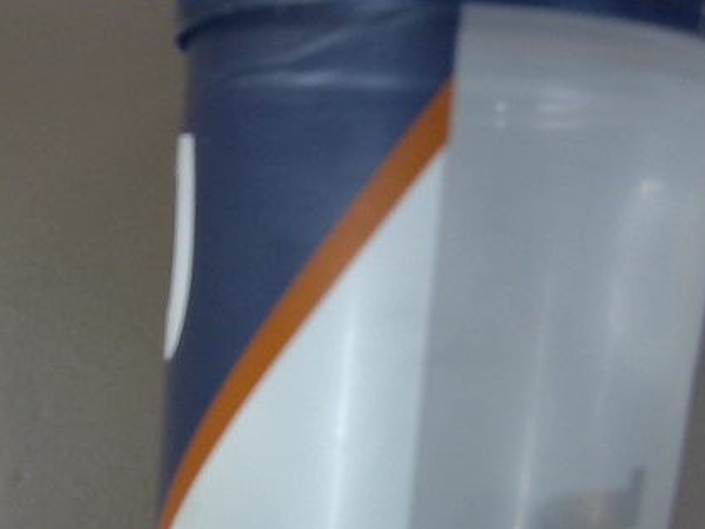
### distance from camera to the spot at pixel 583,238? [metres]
0.086 m

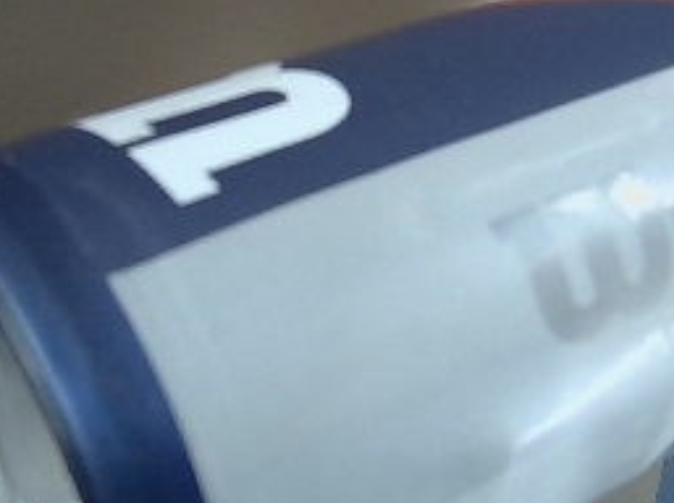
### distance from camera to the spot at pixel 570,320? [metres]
0.145 m

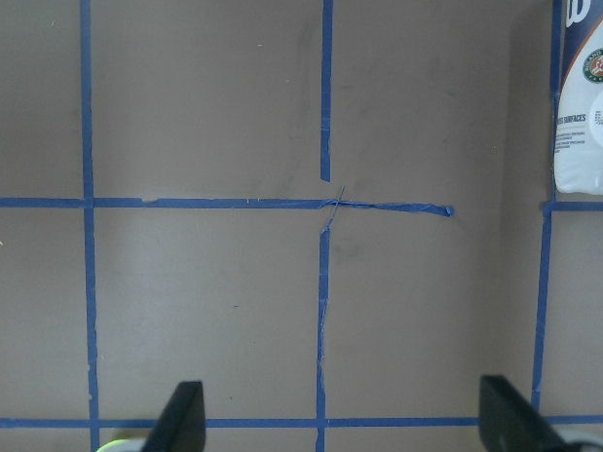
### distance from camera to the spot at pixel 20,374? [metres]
0.480 m

